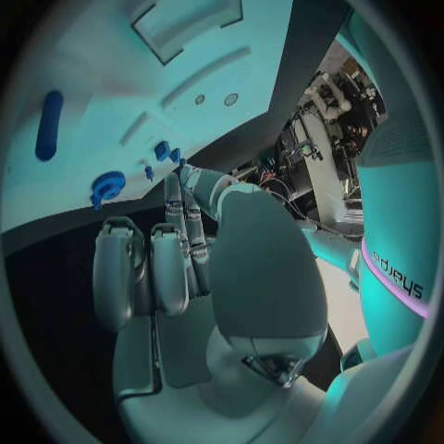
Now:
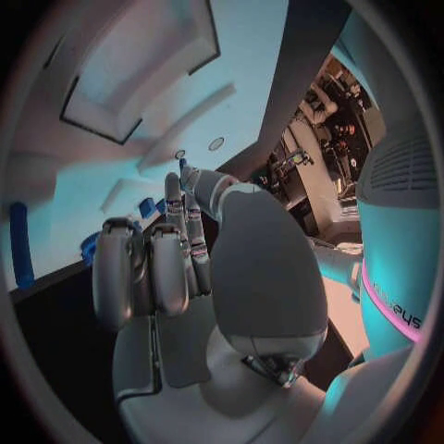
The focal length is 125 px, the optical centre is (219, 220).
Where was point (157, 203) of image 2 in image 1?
[172, 151]
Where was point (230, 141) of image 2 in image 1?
[243, 102]
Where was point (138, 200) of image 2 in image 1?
[155, 141]
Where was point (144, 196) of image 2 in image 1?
[162, 138]
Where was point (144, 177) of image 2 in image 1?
[166, 115]
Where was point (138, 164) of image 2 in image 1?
[164, 99]
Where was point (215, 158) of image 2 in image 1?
[229, 117]
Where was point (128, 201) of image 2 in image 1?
[146, 137]
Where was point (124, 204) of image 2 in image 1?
[142, 141]
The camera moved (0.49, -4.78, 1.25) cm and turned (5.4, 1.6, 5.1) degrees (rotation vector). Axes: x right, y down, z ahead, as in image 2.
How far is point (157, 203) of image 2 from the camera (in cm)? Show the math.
Match in image 1: (172, 151)
Lens distortion: too large to triangulate
Depth ~ 19.4 cm
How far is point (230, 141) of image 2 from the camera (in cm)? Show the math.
Match in image 1: (243, 102)
Lens distortion: too large to triangulate
Depth ~ 17.5 cm
